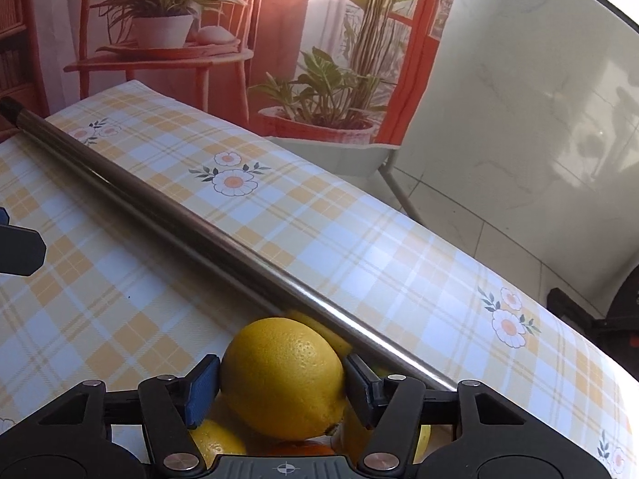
(1) For the large yellow lemon at (280,376), is its width over 0.99 in?
Solution: Yes
(2) Guess how far the long metal pole at (268,285) is from the lens. Roughly is fine.
Solution: 8 in
(3) What's the distance from my viewpoint to the large yellow lemon at (280,376)? Roughly is fine.
Solution: 4 in
